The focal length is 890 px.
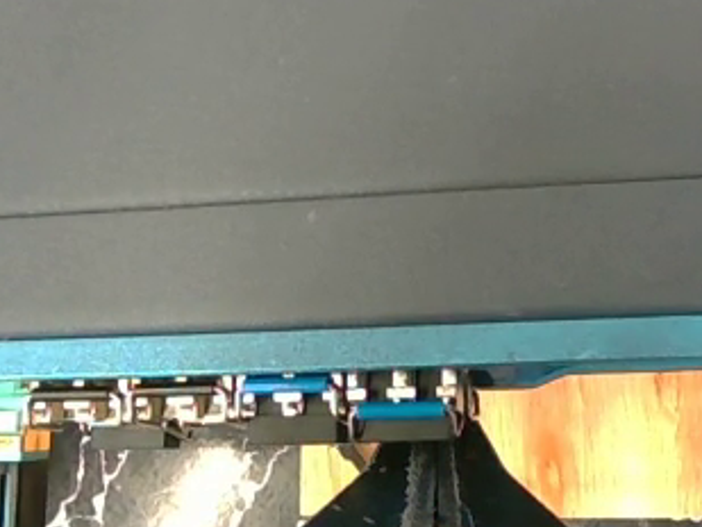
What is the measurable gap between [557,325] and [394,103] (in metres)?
0.034

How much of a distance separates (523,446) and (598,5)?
311 millimetres

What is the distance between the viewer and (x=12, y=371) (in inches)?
4.52

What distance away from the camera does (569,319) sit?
100mm

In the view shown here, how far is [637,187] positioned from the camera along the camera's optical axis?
0.100m

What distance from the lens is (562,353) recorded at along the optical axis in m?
0.100

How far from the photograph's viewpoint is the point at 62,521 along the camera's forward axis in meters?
0.437

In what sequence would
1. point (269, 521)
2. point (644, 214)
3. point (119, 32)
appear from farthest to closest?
point (269, 521)
point (119, 32)
point (644, 214)

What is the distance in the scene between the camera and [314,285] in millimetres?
107

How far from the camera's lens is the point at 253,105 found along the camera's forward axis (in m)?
0.114

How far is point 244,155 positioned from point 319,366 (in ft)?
0.091

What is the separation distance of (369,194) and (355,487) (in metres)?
0.035

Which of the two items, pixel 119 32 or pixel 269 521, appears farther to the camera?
pixel 269 521

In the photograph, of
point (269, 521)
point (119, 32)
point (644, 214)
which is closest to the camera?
point (644, 214)

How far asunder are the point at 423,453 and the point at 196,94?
0.055m

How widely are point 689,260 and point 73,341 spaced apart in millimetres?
75

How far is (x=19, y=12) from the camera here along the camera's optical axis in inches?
4.87

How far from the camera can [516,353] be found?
0.331 feet

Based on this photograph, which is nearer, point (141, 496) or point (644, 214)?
point (644, 214)

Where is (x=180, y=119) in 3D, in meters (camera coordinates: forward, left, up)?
(0.115, 0.021, 0.018)

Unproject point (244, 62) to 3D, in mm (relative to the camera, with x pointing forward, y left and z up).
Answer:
(115, 13, 25)

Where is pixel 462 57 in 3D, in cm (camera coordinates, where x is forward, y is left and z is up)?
(10.9, -1.4, 2.5)

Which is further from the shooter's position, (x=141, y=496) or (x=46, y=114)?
(x=141, y=496)
